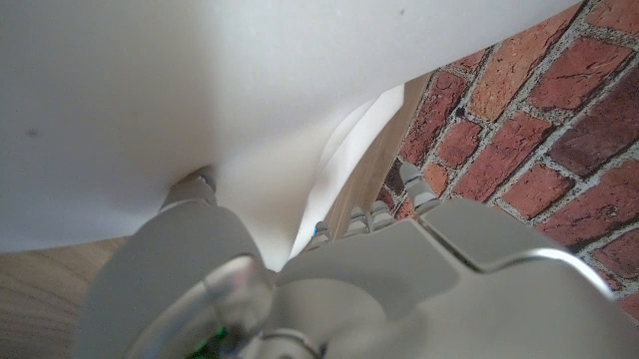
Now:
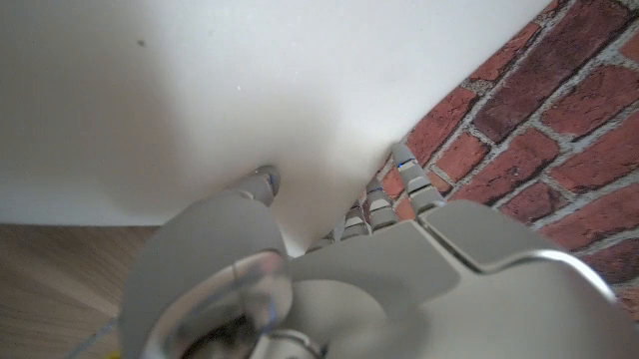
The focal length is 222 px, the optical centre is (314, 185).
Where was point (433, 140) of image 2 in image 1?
[498, 172]
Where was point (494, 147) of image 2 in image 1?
[580, 181]
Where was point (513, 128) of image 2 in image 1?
[605, 160]
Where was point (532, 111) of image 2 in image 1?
[631, 141]
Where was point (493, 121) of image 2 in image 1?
[576, 152]
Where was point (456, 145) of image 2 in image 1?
[528, 178]
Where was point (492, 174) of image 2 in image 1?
[579, 212]
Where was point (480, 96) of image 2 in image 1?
[557, 126]
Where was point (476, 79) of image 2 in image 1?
[551, 108]
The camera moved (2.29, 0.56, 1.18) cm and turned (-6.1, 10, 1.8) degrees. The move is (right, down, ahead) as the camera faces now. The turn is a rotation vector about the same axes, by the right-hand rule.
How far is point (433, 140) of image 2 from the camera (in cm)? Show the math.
In image 1: (498, 172)
Lens distortion: small
Without the rotation = (498, 172) rotated by (6.1, -10, -1.8) degrees = (441, 146)
Disparity in x = 441 - 433 = 8 px, too small to triangulate
Depth ≈ 44.0 cm
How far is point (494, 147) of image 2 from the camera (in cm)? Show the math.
In image 1: (580, 181)
Lens distortion: small
Without the rotation = (580, 181) rotated by (6.1, -10, -1.8) degrees = (502, 153)
Disparity in x = 502 - 494 = 8 px, too small to triangulate
Depth ≈ 38.4 cm
